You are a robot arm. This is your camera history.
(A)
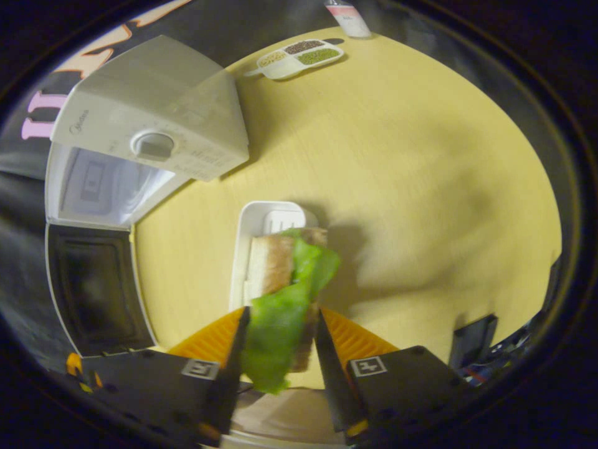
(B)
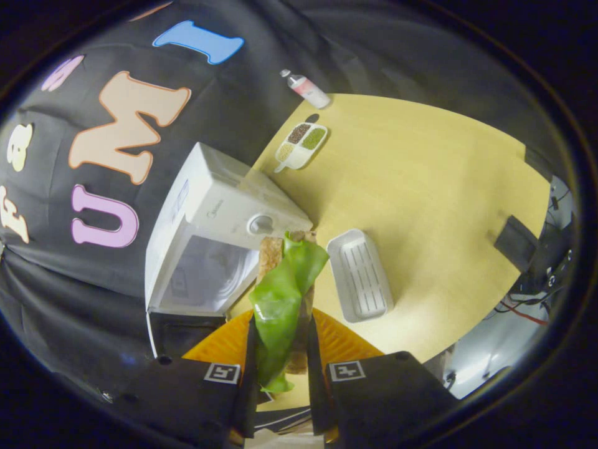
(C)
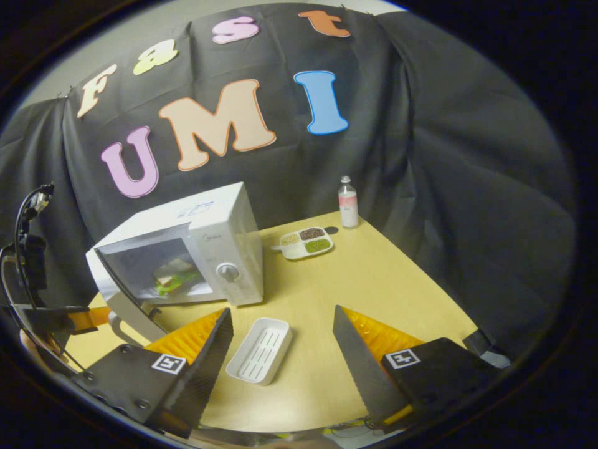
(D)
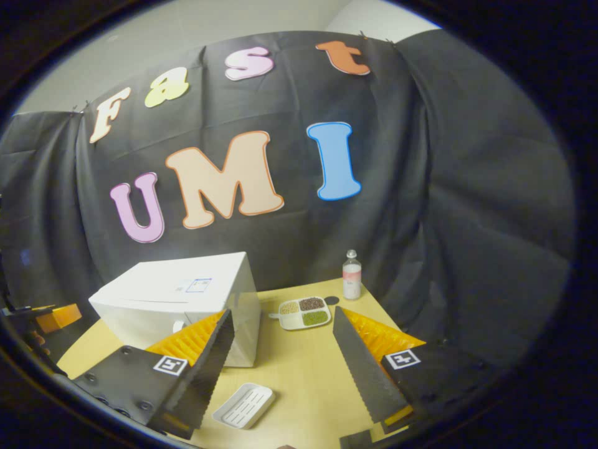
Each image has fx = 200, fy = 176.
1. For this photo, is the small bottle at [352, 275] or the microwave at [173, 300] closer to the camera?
microwave
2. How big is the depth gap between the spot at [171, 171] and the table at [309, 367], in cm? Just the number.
21.1
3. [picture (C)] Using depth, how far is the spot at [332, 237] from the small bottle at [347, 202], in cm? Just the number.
13.6
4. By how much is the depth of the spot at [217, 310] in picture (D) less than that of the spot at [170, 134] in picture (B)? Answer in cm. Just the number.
15.5
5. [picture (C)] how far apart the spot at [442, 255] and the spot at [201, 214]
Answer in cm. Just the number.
102.4
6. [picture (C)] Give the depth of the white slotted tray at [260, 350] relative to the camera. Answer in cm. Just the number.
30.2
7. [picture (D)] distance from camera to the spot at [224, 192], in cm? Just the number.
61.2
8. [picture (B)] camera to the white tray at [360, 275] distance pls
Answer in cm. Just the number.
32.3
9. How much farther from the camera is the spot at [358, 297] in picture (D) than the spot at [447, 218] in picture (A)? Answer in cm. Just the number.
44.0
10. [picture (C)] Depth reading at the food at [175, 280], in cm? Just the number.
42.1
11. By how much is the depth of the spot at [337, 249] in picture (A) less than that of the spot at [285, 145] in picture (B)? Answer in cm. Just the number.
34.0
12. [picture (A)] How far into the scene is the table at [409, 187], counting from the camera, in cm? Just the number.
18.9
